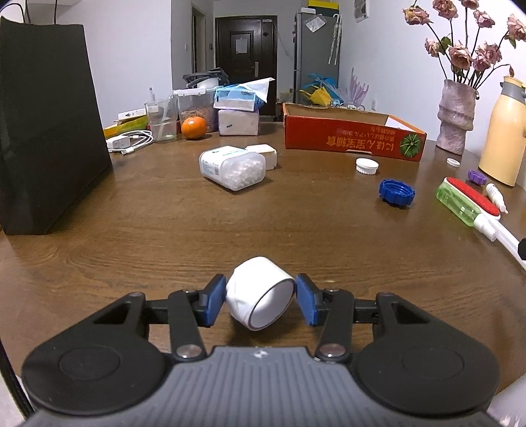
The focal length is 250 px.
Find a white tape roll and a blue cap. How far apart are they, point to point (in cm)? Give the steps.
White tape roll: pixel (260, 291), depth ≈ 13.1 cm
Blue cap: pixel (397, 193), depth ≈ 29.3 cm
Gap in the image plane ≈ 19.6 cm
Depth gap = 29.3 − 13.1 = 16.2 cm
Straight-line distance = √(gap in the image plane² + depth gap²) = √(19.6² + 16.2²) = 25.4 cm
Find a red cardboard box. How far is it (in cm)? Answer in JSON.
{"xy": [311, 128], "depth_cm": 46.1}
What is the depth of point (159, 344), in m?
0.147
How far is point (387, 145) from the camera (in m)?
0.465
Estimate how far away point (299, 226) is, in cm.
26.7
